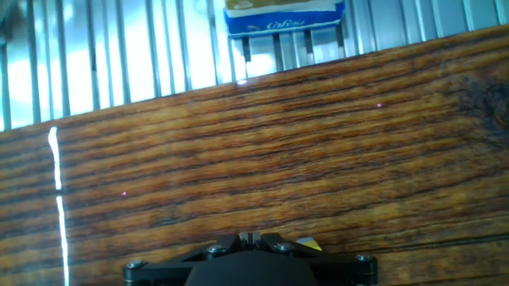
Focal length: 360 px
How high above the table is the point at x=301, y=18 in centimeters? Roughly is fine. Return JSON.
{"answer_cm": 4}
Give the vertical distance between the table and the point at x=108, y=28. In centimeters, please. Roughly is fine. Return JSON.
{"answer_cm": 0}
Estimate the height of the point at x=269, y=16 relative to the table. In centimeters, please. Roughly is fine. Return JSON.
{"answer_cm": 5}
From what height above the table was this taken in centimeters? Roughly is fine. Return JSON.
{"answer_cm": 45}
